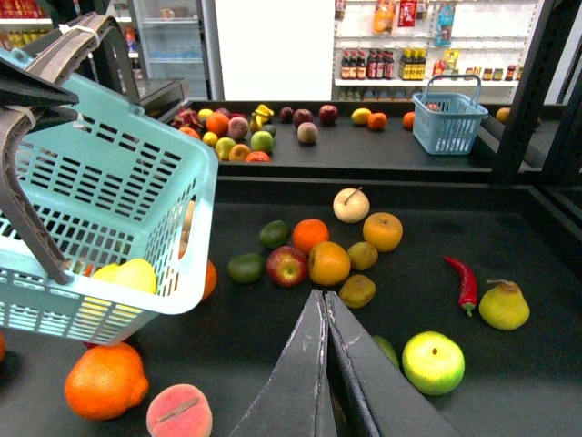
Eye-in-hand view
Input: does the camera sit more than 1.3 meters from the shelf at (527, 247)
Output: Nope.
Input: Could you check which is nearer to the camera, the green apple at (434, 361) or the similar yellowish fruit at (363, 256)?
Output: the green apple
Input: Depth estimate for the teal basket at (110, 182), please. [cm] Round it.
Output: It's roughly 56 centimeters from the lens.
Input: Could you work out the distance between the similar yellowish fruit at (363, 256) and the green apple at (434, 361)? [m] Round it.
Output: Somewhere around 0.29 meters.
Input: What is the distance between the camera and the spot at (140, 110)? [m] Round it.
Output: Looks like 0.50 meters.
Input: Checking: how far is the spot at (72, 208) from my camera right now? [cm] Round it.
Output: 57 centimeters or so.
